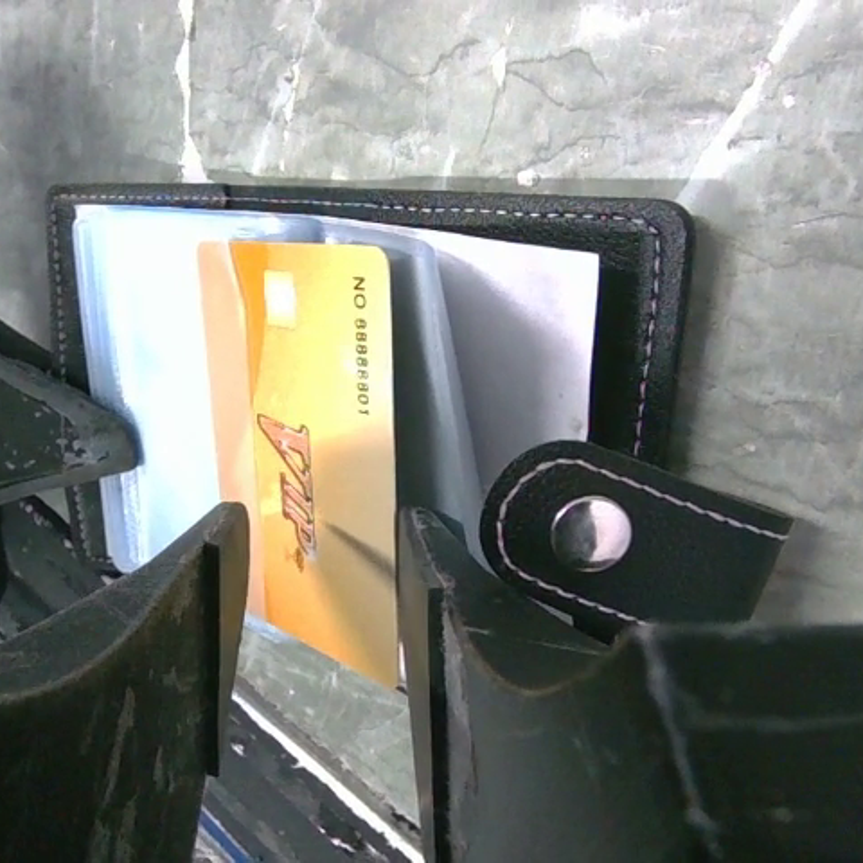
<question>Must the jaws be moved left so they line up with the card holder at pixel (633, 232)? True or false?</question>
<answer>false</answer>
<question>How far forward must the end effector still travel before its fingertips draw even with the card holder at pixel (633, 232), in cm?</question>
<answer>around 0.7 cm</answer>
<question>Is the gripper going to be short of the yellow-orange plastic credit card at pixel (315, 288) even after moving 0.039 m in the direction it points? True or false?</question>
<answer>false</answer>
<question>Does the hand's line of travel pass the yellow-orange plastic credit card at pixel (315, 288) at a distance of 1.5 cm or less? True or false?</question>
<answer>false</answer>
